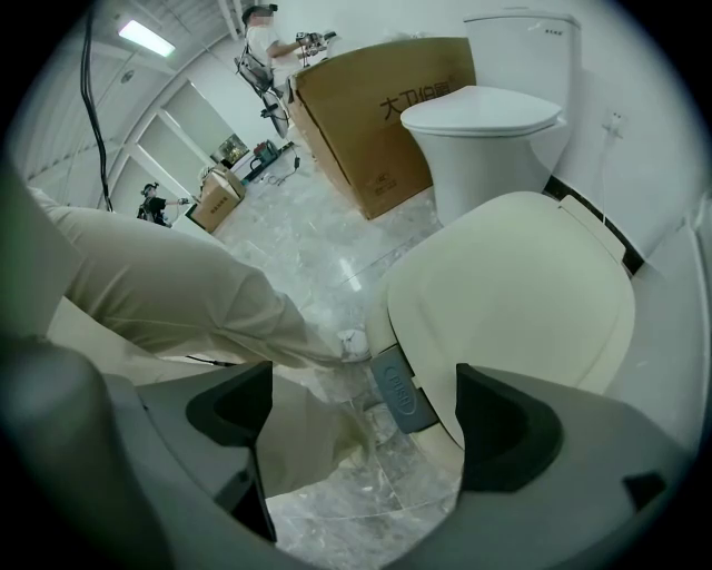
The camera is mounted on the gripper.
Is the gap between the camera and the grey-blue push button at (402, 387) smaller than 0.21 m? Yep.
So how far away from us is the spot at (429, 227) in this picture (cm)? 62.8
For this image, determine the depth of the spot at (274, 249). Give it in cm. 99.7
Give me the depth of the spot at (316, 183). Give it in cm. 121.9
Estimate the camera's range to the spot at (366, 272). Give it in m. 0.652
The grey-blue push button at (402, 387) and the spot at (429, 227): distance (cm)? 65.8
